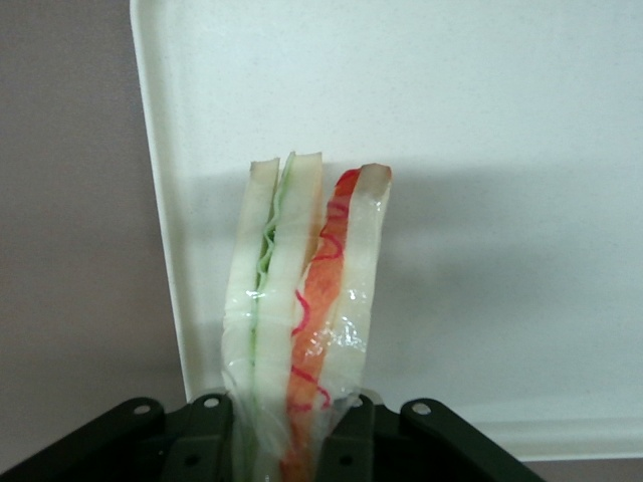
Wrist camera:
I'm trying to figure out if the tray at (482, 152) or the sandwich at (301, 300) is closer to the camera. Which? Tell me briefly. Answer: The sandwich is nearer.
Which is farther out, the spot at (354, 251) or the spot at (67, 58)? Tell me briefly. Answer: The spot at (67, 58), I'd say.
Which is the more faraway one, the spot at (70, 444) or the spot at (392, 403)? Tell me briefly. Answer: Farther: the spot at (392, 403)
